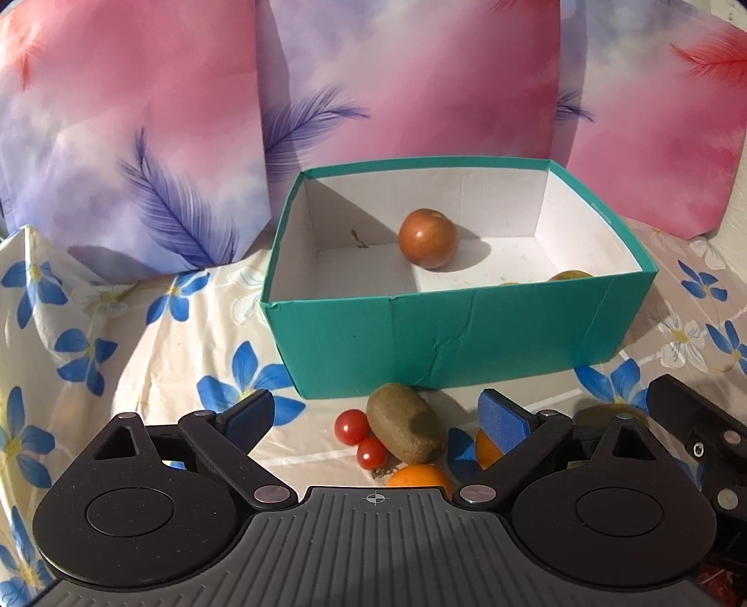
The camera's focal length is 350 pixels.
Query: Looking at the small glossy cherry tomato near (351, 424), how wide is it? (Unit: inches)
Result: 1.0 in.
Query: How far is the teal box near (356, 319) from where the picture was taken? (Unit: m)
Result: 0.206 m.
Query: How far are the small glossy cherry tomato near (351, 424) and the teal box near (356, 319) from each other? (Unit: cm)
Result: 8.0 cm.
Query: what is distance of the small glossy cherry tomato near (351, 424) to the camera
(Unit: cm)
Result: 23.4 cm.
